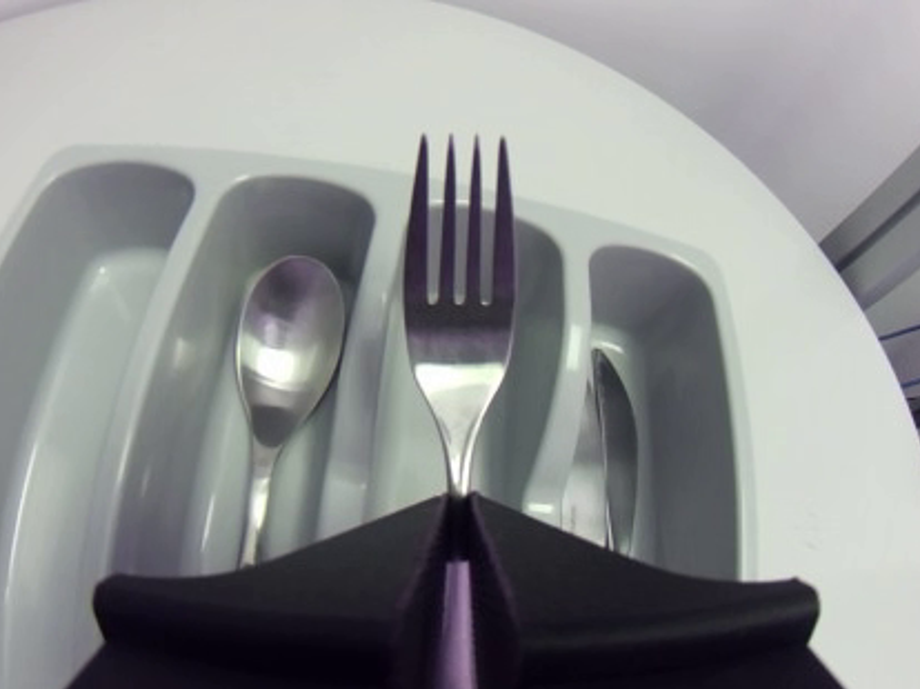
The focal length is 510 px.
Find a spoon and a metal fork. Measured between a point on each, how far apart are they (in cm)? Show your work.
Spoon: at (294, 307), depth ≈ 17.6 cm
Metal fork: at (456, 321), depth ≈ 10.7 cm
Gap in the image plane ≈ 6.2 cm
Depth gap = 17.6 - 10.7 = 6.9 cm
Distance = √(gap in the image plane² + depth gap²) = √(6.2² + 6.9²) = 9.3 cm
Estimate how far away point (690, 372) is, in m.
0.184
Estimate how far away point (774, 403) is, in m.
0.240
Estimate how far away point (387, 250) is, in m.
0.155
